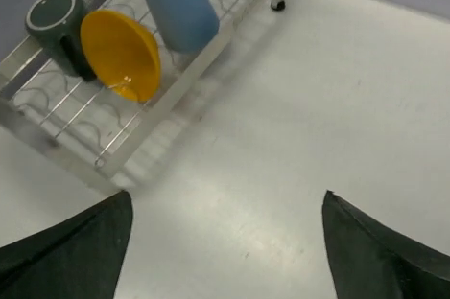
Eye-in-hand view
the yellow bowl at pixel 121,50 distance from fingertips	41.1 centimeters
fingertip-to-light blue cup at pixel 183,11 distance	39.2 centimeters
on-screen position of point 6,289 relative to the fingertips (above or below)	below
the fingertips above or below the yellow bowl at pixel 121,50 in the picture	below
